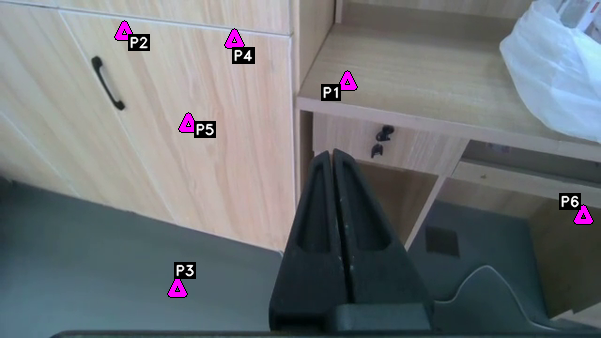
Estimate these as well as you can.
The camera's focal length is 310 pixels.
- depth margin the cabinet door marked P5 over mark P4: 0.164 m
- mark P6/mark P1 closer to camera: Mark P1
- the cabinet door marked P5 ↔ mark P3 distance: 0.556 m
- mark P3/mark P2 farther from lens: Mark P3
